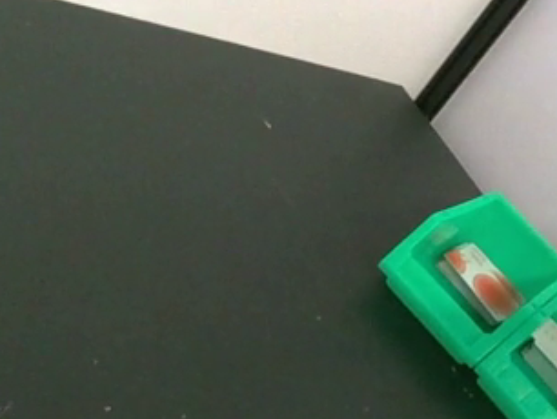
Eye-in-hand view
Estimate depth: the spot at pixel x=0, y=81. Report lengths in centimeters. The camera is 58.3 cm from the spot at pixel x=0, y=81.
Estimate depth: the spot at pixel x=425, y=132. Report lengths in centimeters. The camera is 93.0 cm from the spot at pixel x=425, y=132.
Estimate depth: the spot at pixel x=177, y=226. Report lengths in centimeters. The camera is 56.1 cm from the spot at pixel x=177, y=226.
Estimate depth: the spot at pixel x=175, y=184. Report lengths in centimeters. The camera is 59.7 cm from the spot at pixel x=175, y=184.
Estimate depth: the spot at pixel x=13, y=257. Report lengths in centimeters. The camera is 46.6 cm from the spot at pixel x=13, y=257.
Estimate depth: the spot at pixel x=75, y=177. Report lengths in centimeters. The camera is 54.6 cm from the spot at pixel x=75, y=177.
